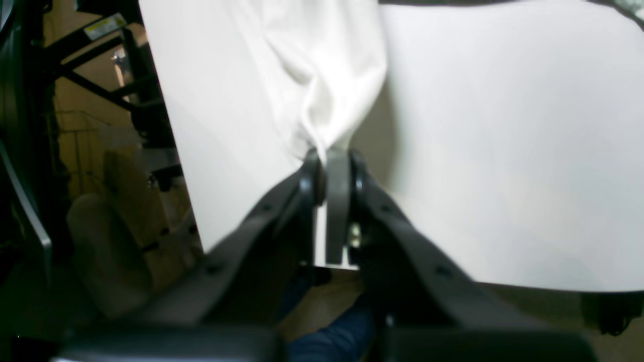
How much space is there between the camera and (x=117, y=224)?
1094mm

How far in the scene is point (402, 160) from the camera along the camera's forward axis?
198mm

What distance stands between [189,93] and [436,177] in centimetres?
27.4

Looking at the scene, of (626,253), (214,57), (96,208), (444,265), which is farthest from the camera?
(96,208)

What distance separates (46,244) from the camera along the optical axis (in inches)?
14.62

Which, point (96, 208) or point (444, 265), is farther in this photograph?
point (96, 208)

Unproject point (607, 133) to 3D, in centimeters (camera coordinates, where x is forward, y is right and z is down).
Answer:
(13.9, 14.5, -2.6)

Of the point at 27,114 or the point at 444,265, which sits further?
the point at 27,114

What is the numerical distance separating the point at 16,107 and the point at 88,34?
15.8 cm

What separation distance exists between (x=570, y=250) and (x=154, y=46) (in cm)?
42.8

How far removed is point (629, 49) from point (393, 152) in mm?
129

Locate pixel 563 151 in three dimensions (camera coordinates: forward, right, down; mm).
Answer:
(150, 131, -18)

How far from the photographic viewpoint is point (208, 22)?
26.4 centimetres

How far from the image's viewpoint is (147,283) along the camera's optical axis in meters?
1.085

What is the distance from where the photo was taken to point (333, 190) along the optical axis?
0.095 meters

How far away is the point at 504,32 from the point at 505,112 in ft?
0.144

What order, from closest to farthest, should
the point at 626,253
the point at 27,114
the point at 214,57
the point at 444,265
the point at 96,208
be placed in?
1. the point at 444,265
2. the point at 626,253
3. the point at 214,57
4. the point at 27,114
5. the point at 96,208

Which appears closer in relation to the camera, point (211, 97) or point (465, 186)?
point (465, 186)

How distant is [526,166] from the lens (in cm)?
16.1

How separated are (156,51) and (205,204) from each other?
18.7cm

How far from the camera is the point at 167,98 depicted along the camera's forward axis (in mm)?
327

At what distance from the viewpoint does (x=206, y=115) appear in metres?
0.297

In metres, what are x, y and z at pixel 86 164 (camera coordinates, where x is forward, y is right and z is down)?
(1.962, -1.751, -0.140)
